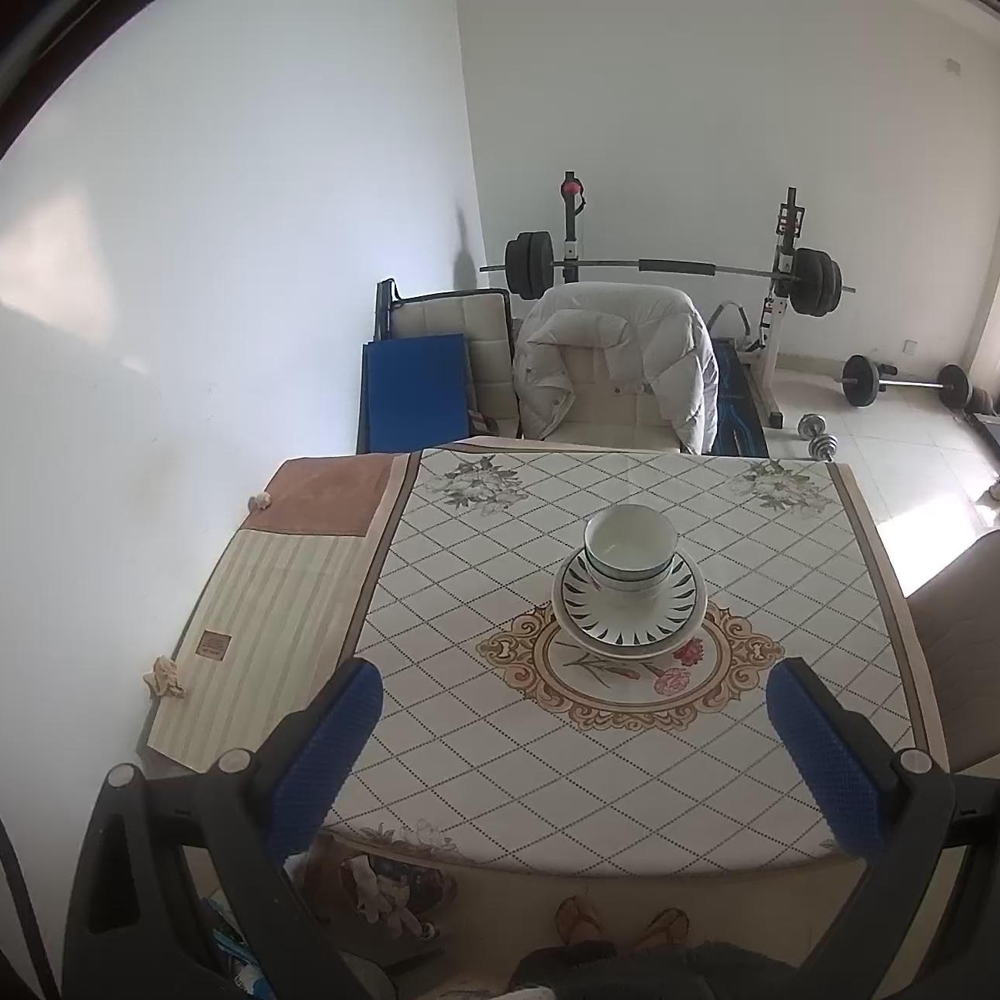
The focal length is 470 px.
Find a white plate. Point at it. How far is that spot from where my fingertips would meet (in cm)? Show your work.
Where the fingertips would meet: at (570, 645), depth ~ 13.1 cm
White plate: at (608, 623), depth ~ 60.6 cm
Forward = object depth - fingertip depth = 60.6 - 13.1 = 47.5 cm
Right of the fingertips ~ 4.9 cm
Down from the fingertips ~ 9.7 cm
Distance = sqrt(forward**2 + right**2 + down**2) = sqrt(47.5**2 + 4.9**2 + 9.7**2) = 48.7 cm
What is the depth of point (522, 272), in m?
1.811
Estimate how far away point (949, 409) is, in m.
2.256
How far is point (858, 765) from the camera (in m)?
0.073
